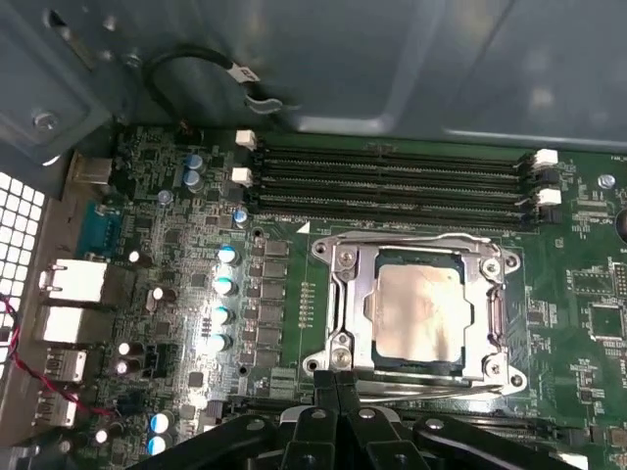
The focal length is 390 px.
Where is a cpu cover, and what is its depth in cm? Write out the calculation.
Position in the image: (346, 305)
Edge pixels: (415, 237), (415, 397)
Size in the image = 397 − 237 = 160 px
Physical size ≈ 7.4 cm
Distance from the camera = focal length × physical size / size in the image = 390 × 7.4 / 160 = 18.0 cm
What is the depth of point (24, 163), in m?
0.148
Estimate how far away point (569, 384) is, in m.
0.178
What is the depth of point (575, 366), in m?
0.180
